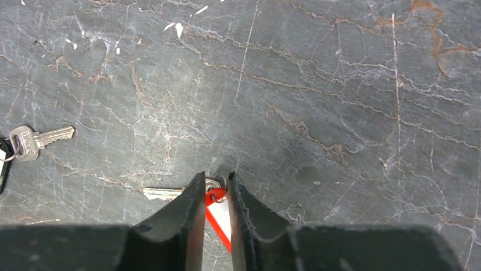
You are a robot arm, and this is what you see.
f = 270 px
Input: If the red tag seen at 218,209 were turned to face away from the silver key seen at 34,141, which way would it face in the image, right or left?
Output: right
Input: If the items were numbered upward starting from the bottom of the picture, which of the silver key seen at 34,141 or the red tag seen at 218,209 gets the larger number?
Output: the silver key
Input: Would the silver key seen at 34,141 survive a crop that discards the left half of the image?
Output: no
